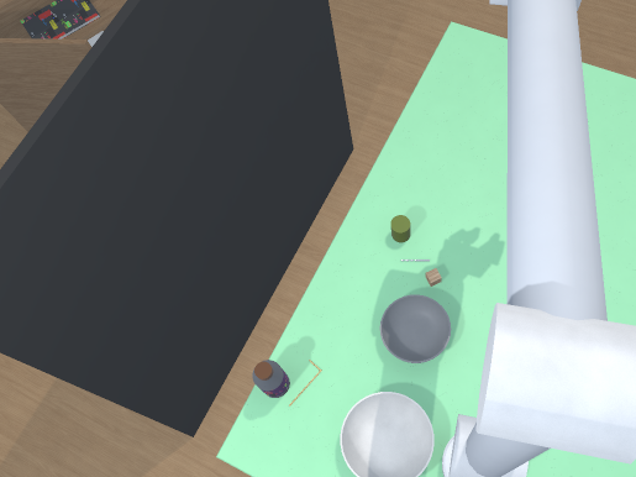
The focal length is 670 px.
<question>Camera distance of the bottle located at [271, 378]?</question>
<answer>Looks like 4 ft.</answer>
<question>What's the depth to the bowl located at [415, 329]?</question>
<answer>It's roughly 4 ft from the lens.</answer>
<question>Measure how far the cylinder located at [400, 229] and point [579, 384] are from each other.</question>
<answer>3 ft</answer>
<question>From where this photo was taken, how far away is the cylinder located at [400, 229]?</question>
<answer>Around 4 ft.</answer>
